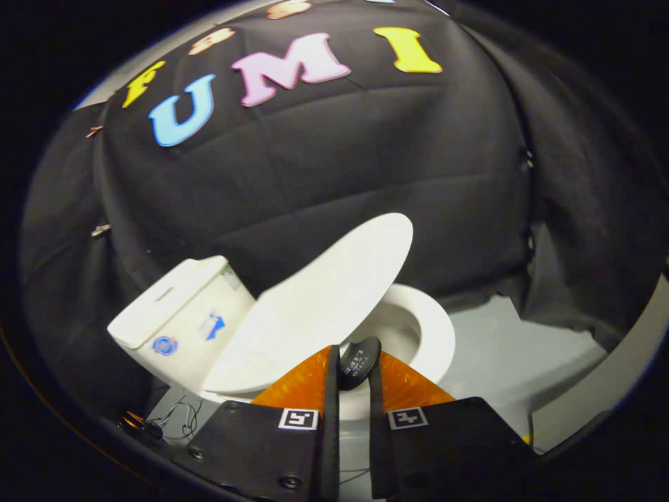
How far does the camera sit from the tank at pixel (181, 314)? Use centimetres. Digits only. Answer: 39.4
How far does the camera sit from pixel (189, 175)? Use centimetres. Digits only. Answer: 63.1
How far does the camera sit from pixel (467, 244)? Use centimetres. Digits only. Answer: 70.8
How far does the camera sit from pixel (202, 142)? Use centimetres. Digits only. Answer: 56.9
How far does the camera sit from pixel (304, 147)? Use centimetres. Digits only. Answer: 58.7
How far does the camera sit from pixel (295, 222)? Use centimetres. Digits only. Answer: 71.5
